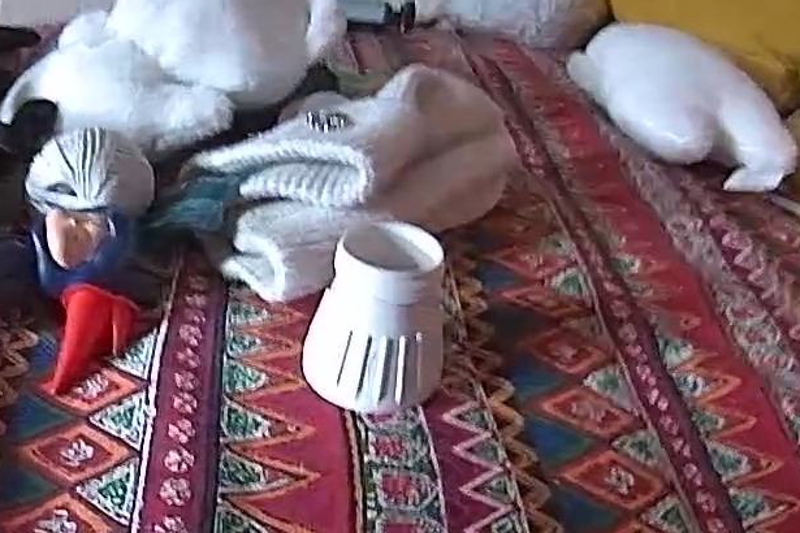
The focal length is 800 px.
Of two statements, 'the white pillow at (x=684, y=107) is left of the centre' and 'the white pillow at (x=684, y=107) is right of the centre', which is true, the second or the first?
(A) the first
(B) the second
(B) the second

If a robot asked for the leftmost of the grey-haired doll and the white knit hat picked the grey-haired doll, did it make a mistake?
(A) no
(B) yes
(A) no

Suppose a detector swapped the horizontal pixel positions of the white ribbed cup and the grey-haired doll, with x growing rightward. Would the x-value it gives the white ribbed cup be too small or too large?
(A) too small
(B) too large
(A) too small

